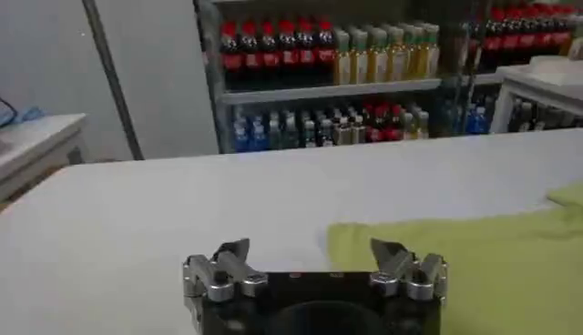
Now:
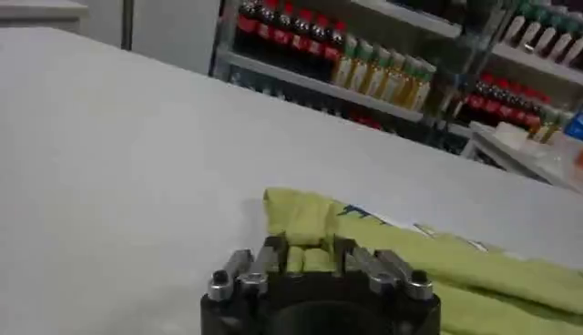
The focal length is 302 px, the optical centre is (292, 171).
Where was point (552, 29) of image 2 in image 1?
out of view
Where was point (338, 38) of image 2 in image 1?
[328, 37]
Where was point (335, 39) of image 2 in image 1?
[326, 39]
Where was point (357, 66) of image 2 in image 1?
[357, 58]
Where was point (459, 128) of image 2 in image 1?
[486, 77]
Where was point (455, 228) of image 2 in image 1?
out of view
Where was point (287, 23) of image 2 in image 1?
[272, 43]
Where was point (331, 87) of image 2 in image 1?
[336, 88]
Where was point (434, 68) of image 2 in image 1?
[436, 27]
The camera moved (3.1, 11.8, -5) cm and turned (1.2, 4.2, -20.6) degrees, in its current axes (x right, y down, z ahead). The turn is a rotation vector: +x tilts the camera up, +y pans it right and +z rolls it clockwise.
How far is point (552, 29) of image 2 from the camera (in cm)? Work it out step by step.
Match in image 1: out of view, so can't triangulate
Depth ≈ 121.9 cm
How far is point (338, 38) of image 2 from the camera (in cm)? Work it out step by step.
Match in image 1: (328, 37)
Lens distortion: small
Without the rotation = (328, 37) rotated by (-1.2, -4.2, 20.6) degrees = (349, 63)
Shift in y = 63 − 38 = 25 px
Pixels from centre = 63 − 171 = -108 px
Depth = (focal length × move down − pixels from centre × move ahead) ÷ shift = (302 × 11.8 − (-108) × (-5)) ÷ 25 = (3563.6 − 540) ÷ 25 = 3023.6 ÷ 25 = 120.9 cm
